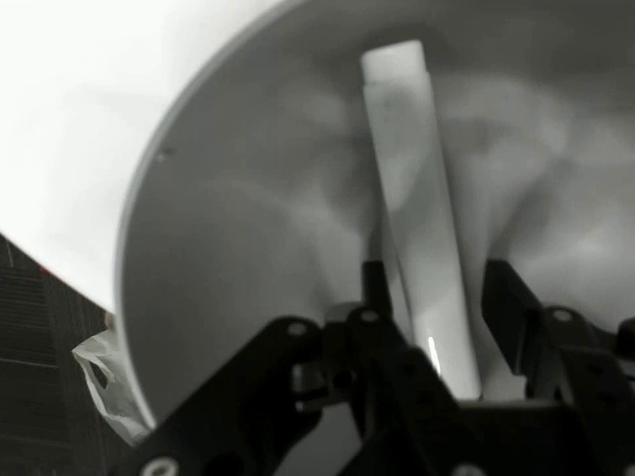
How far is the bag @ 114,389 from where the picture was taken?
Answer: roughly 82.6 cm
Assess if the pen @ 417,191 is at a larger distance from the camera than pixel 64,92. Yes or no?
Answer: no
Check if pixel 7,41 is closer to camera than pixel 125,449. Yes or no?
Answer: yes
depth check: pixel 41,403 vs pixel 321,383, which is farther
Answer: pixel 41,403
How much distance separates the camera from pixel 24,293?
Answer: roughly 116.4 cm
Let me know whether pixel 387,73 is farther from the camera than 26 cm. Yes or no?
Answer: no
